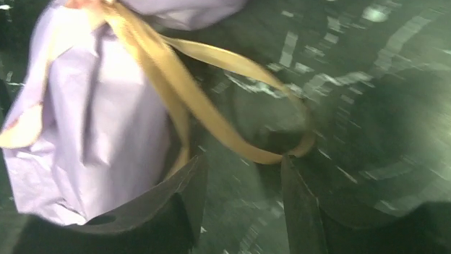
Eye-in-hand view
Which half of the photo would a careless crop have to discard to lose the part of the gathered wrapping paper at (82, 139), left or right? left
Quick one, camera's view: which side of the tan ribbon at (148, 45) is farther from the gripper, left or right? left
